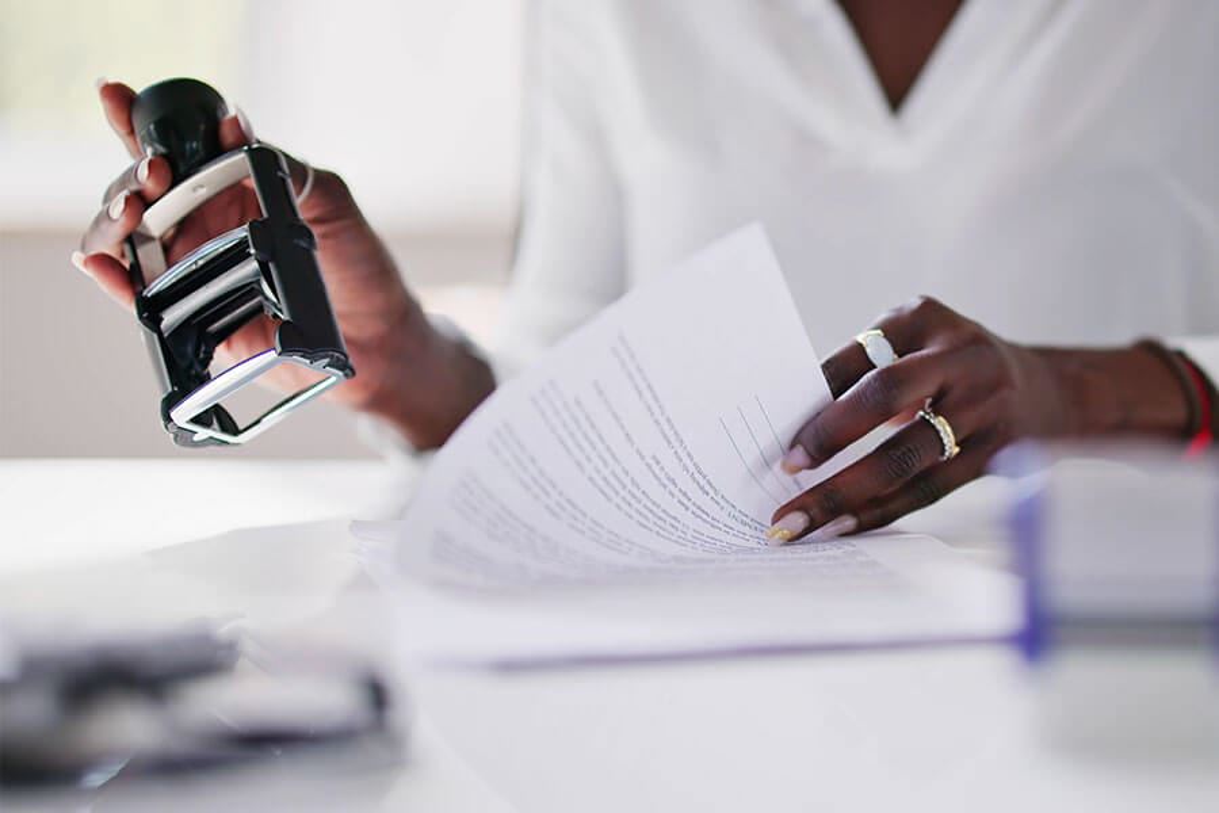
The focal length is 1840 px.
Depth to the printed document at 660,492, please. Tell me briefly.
Roughly 71.3 centimetres from the viewpoint.
